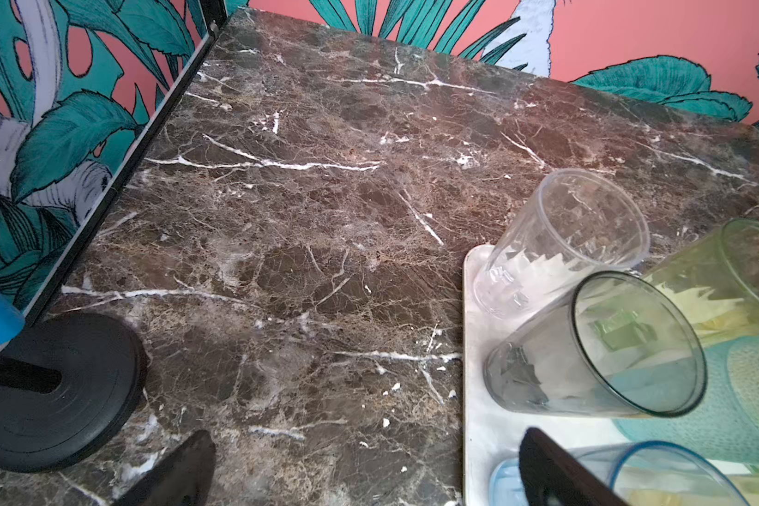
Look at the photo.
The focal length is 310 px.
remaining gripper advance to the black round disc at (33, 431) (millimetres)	92
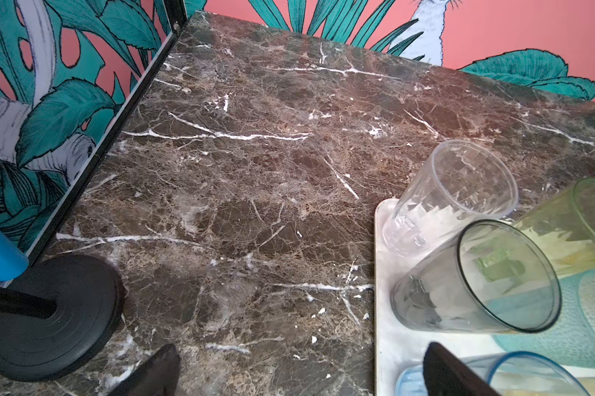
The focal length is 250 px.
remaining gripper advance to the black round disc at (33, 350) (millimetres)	92
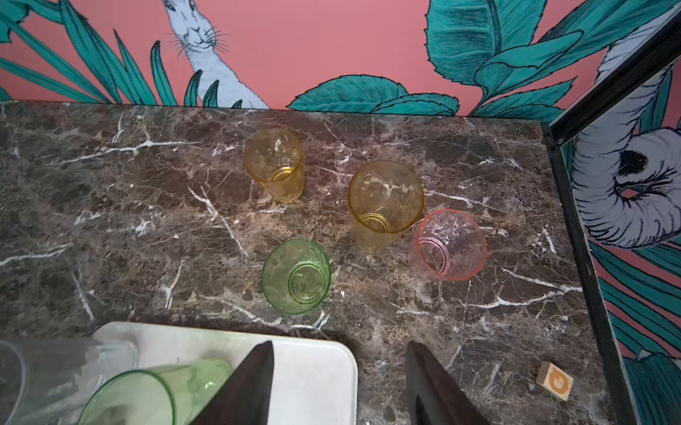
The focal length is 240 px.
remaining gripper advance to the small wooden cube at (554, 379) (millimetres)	129
